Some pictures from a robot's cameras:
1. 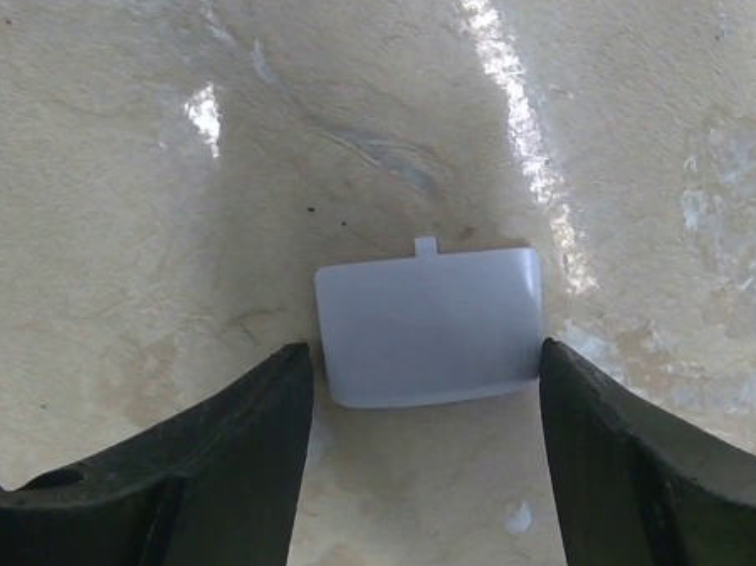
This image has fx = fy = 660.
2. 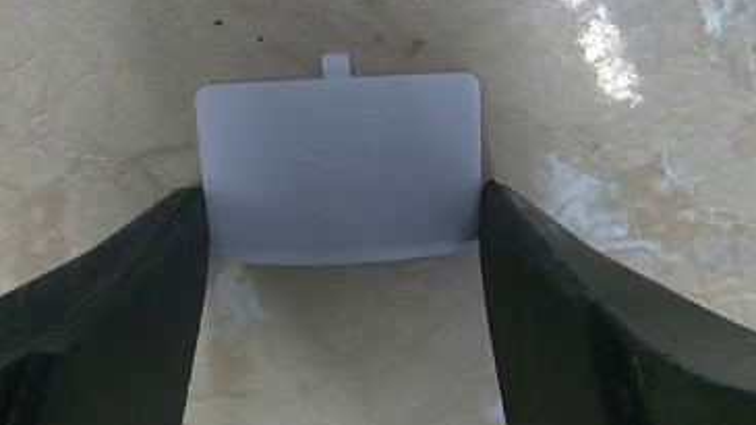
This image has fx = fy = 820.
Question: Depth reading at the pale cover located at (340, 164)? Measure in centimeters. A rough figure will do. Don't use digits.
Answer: fourteen centimetres

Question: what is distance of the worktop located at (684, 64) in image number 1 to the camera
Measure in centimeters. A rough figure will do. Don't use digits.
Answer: fourteen centimetres

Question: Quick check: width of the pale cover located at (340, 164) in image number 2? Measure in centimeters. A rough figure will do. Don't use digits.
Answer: five centimetres

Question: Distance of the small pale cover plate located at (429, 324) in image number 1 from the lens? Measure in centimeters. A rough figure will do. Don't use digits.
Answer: fourteen centimetres

